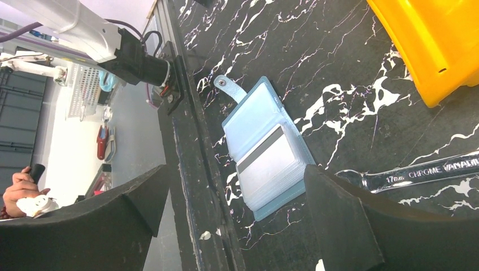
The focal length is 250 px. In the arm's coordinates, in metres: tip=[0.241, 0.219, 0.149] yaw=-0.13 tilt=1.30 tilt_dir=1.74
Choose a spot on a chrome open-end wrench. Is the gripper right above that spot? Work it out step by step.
Chrome open-end wrench: at (460, 166)
Spot straight below the gripper: (334, 182)
Error right in the image ≈ 0.096 m
Error up in the image ≈ 0.001 m
Image right, in the arm's axes = (cos(yaw), sin(yaw)) = (cos(-0.13), sin(-0.13)) = (0.992, -0.130)
Image up, in the arm's axes = (-sin(yaw), cos(yaw)) = (0.130, 0.992)
Move = error right * image right + error up * image up = 0.096 * (0.992, -0.130) + 0.001 * (0.130, 0.992) = (0.095, -0.011) m
Goal = tip + move = (0.241, 0.219) + (0.095, -0.011) = (0.336, 0.208) m
Distance to move = sqrt(0.095^2 + (-0.011)^2) = 0.096 m
Lined up (within 0.02 m)? 0.096 >= 0.02, so no
